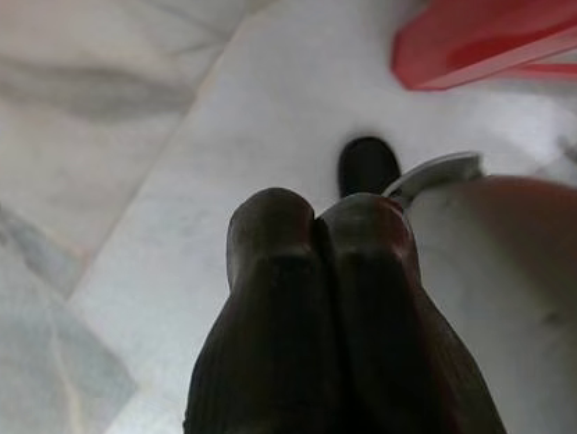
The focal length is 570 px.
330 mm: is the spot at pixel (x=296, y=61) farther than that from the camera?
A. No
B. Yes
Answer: B
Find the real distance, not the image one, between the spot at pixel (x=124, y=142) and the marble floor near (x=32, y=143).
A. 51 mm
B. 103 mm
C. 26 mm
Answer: B
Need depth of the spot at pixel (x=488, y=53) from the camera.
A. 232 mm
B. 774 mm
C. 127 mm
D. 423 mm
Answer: D
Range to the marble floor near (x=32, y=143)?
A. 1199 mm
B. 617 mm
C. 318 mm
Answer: B
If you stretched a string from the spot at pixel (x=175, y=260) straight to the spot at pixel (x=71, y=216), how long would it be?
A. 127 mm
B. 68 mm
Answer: A
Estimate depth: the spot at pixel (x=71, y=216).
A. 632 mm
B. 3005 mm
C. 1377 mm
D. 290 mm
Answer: A
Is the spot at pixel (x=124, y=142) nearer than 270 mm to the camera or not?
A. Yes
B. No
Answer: B
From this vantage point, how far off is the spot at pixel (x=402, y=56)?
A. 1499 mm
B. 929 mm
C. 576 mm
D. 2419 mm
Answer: C
